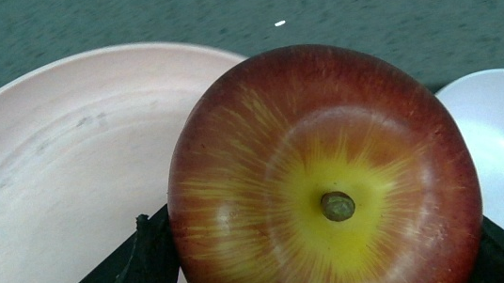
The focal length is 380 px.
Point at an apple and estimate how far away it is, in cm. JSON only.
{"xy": [325, 199], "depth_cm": 7.6}
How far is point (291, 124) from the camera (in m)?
0.08
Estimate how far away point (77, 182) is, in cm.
17.8
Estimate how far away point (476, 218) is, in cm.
8.0
